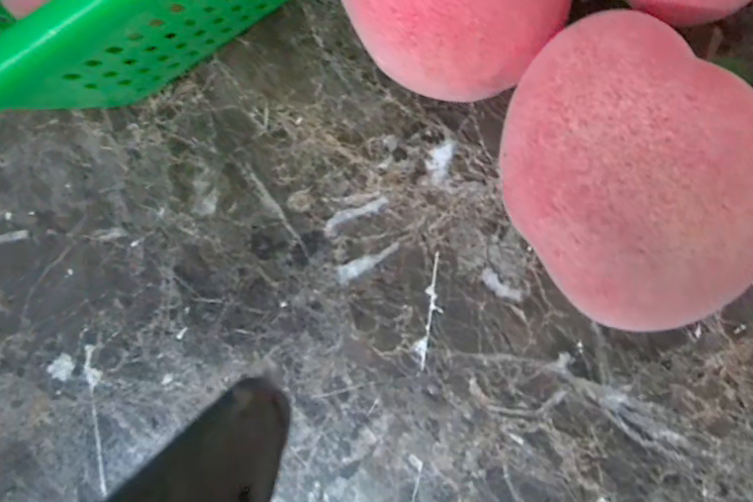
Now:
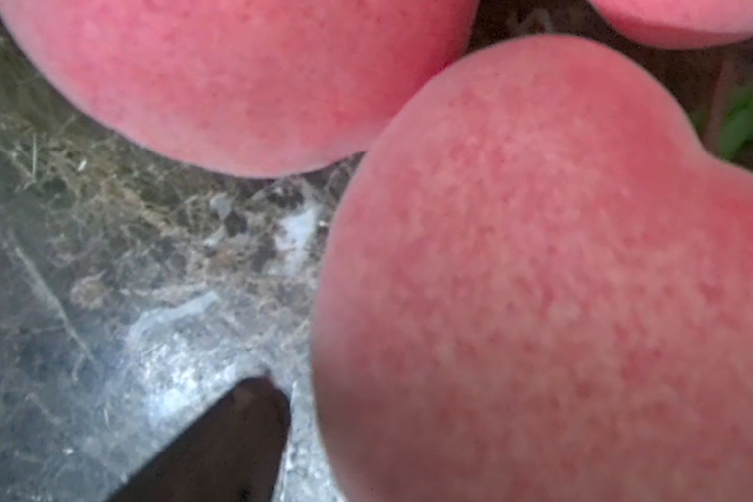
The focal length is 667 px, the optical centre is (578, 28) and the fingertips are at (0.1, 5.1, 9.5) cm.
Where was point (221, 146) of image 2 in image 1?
[457, 63]
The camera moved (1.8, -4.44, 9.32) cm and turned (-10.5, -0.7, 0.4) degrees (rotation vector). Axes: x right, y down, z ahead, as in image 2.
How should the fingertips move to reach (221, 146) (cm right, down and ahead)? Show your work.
Match in image 1: (457, 63)
Lens distortion: small
With the camera's turn undone = (457, 63) rotated by (10.5, 0.7, -0.4) degrees = (464, -59)
Disparity in x = 464 - 221 = 243 px
Pixels from centre = 464 - 578 = -114 px
Depth = (focal length · move right - pixels from centre · move ahead) / disparity = (667 · 1.8 - (-114) · 9.32) / 243 = (1200.6 - (-1062.48)) / 243 = 2263.08 / 243 = 9.3 cm
Right of the camera = (x - centre x) · depth / focal length = (221 - 578) · 9.3 / 667 = -5.0 cm
Down from the camera = (y - centre y) · depth / focal length = (146 - 28) · 9.3 / 667 = 1.6 cm
From the fingertips = (right, down, depth) - fingertips = (-5.0, 1.6, 9.3) - (0.1, 5.1, 9.5) = (-5.1, -3.5, -0.2) cm
Between the fingers? no
